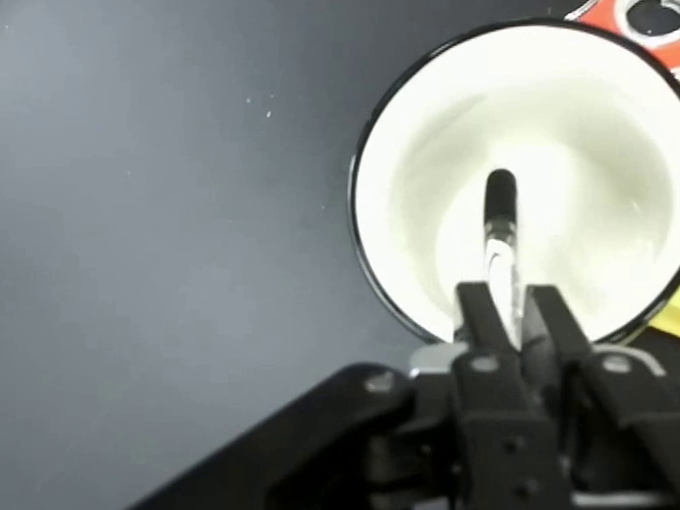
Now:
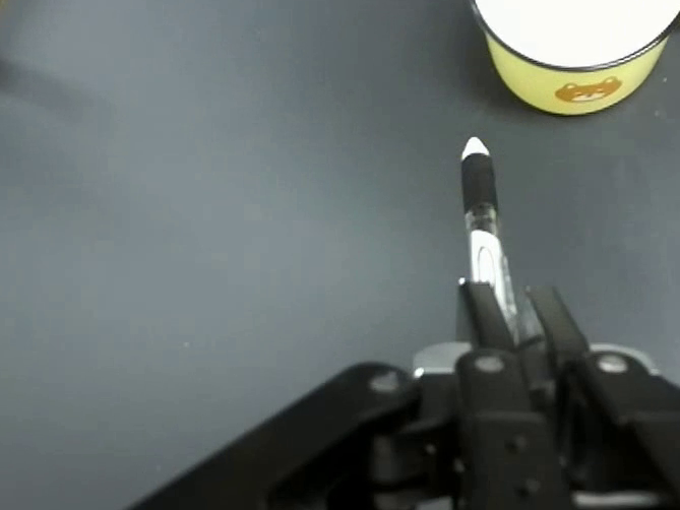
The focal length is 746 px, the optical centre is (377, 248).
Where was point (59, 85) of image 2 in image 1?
out of view
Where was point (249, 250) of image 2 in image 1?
[47, 452]
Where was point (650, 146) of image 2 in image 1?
hidden
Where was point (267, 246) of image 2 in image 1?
[69, 452]
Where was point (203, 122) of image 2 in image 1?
[40, 271]
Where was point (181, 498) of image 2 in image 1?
on the gripper
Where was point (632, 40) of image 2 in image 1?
hidden
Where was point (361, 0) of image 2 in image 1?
[251, 154]
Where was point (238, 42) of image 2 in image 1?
[102, 178]
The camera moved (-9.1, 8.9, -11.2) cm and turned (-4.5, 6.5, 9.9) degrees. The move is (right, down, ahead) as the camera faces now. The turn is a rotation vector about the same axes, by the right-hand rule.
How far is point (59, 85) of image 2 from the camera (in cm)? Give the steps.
Match in image 1: out of view, so can't triangulate
Estimated depth ≈ 46.6 cm
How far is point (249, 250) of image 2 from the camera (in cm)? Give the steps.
Match in image 1: (47, 452)
Lens distortion: small
Corrected for the turn = (47, 452) rotated by (4.5, -6.5, -9.9) degrees = (-14, 462)
Shift in x = -14 - 249 = -263 px
Pixels from centre = -14 - 377 = -391 px
Depth = (focal length * move right - pixels from centre * move ahead) / shift = (746 * (-9.1) - (-391) * (-11.2)) / (-263) = (-6788.6 - 4379.2) / (-263) = -11167.8 / (-263) = 42.5 cm
